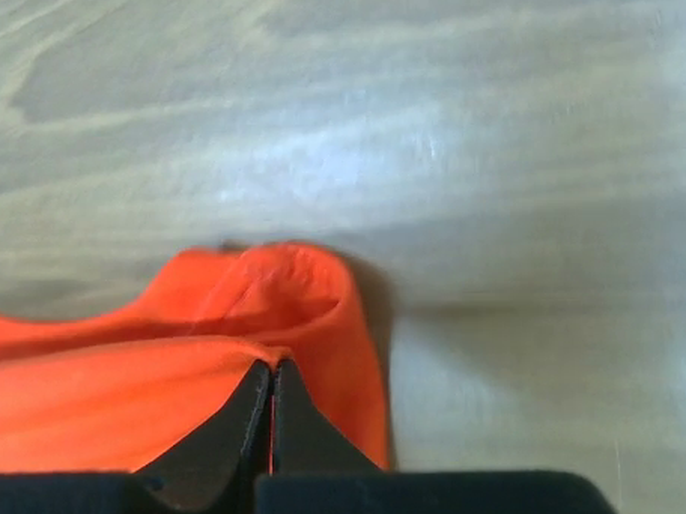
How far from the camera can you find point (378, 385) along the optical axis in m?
0.179

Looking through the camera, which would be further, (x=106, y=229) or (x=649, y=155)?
(x=106, y=229)

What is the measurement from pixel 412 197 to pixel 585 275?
4.9cm

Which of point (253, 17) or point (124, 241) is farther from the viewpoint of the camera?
point (124, 241)

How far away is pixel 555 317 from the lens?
0.158m

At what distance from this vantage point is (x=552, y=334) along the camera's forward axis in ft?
0.521

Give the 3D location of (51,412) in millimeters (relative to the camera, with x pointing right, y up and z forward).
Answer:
(-101, -54, 194)

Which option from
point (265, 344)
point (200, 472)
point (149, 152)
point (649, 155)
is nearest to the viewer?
point (200, 472)

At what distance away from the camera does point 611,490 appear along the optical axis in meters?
0.161

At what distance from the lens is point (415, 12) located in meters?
0.156

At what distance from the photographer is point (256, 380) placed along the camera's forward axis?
12.6 cm

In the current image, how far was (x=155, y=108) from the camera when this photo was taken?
0.191 metres

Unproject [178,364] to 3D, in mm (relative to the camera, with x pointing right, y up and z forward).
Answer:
(-52, -34, 179)

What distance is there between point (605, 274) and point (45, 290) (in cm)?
19.9

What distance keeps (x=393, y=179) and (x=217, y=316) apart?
0.224 ft

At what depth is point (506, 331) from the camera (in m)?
0.163

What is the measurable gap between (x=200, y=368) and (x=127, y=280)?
55mm

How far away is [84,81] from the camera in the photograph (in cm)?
19.9

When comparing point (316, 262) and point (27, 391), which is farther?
point (27, 391)

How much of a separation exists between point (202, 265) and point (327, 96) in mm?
66

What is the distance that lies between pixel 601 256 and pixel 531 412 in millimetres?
47

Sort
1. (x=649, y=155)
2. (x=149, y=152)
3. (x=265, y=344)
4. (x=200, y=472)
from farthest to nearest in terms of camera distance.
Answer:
(x=149, y=152), (x=265, y=344), (x=649, y=155), (x=200, y=472)

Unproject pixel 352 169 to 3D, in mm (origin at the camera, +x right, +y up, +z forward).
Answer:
(2, 25, 170)
